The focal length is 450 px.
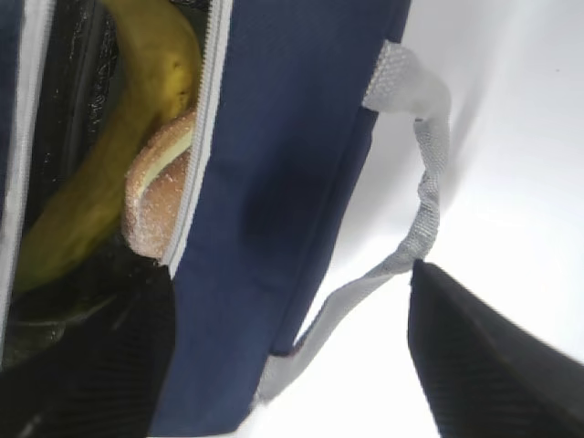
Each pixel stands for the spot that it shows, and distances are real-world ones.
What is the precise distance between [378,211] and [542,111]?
4.28 inches

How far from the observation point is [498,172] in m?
0.264

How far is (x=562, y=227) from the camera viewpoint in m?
0.255

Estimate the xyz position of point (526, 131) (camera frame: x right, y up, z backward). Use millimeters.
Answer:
(133, 40, -258)

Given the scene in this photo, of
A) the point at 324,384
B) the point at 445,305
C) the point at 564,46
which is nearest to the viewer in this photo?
the point at 445,305

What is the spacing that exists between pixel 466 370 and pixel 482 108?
0.213m

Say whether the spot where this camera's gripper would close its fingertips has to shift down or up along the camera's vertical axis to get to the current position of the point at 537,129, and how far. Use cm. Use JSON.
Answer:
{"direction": "up", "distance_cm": 6.7}

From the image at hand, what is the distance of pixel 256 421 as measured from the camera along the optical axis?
1.086 feet

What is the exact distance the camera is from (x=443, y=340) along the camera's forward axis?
3.84 inches

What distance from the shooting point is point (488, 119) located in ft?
0.869

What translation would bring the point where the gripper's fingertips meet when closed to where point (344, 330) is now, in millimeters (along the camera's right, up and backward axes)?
(35, -61, -182)

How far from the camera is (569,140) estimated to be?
25.1 cm

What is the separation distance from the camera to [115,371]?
0.279 feet

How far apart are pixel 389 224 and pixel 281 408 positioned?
15.5 centimetres

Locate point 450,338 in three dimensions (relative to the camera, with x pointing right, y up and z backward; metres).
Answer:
(0.033, -0.028, -0.094)

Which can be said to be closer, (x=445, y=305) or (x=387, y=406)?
(x=445, y=305)

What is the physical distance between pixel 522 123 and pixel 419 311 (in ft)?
0.628

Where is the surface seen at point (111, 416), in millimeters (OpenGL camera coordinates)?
(-34, -40, -83)

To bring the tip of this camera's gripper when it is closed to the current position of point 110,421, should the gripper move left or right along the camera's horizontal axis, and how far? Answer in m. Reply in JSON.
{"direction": "left", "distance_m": 0.033}

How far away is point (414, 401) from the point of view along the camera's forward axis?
0.950ft

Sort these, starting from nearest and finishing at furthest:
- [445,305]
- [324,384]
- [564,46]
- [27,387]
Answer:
[27,387]
[445,305]
[564,46]
[324,384]

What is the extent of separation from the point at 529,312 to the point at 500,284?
0.022 metres

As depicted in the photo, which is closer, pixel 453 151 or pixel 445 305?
pixel 445 305

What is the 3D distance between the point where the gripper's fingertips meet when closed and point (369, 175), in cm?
18.3

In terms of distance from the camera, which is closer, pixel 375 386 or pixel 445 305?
pixel 445 305

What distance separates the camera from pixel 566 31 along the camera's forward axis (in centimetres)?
24.9
